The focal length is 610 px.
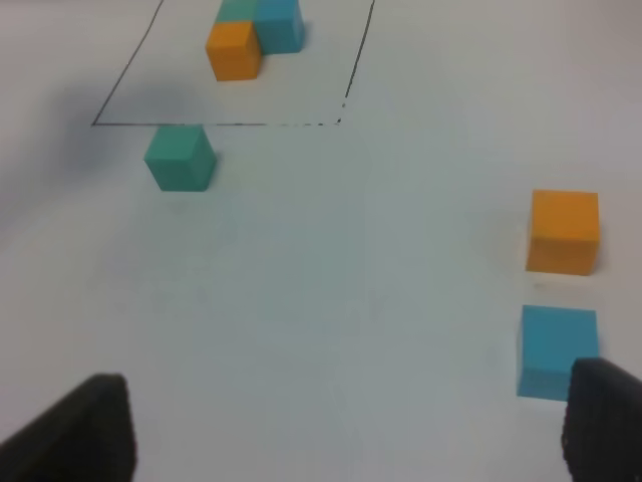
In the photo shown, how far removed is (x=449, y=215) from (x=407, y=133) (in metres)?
0.093

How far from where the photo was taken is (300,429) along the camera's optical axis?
0.350 m

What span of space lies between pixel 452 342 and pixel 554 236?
88 millimetres

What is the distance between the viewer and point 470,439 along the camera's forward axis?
0.335 m

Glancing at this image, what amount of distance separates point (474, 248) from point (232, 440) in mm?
199

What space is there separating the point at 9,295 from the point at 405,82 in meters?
0.356

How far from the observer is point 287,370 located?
0.375 metres

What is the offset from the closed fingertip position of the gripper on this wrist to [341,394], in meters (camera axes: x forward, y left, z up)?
(0.240, -0.008, -0.060)

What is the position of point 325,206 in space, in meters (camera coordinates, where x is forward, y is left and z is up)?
(0.456, -0.002, 0.027)

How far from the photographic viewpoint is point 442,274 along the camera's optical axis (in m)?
0.404

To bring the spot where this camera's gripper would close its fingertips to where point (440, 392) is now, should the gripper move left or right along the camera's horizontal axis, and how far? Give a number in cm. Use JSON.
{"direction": "right", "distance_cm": 6.5}

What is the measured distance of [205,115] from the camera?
0.542 m

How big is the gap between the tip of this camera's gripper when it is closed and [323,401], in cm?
24.7

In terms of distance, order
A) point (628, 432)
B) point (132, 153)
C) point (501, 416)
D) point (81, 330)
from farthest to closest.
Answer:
point (132, 153) → point (81, 330) → point (501, 416) → point (628, 432)

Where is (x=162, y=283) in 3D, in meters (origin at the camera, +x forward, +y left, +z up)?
(0.430, 0.113, -0.029)

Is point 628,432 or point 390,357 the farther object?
point 390,357

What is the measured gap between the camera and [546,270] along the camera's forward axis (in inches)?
15.46

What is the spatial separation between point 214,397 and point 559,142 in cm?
31.1

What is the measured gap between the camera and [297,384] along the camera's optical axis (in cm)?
36.8

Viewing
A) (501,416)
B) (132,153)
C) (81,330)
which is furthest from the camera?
(132,153)

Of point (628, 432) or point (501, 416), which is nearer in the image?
point (628, 432)

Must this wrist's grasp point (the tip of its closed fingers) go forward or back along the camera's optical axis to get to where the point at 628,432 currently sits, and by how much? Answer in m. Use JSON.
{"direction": "back", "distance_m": 0.023}

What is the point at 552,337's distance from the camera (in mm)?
334

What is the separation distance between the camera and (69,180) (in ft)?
1.678

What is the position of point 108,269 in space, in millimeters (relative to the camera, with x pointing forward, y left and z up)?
(444, 155, -20)

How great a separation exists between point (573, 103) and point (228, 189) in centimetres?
28.1

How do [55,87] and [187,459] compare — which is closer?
[187,459]
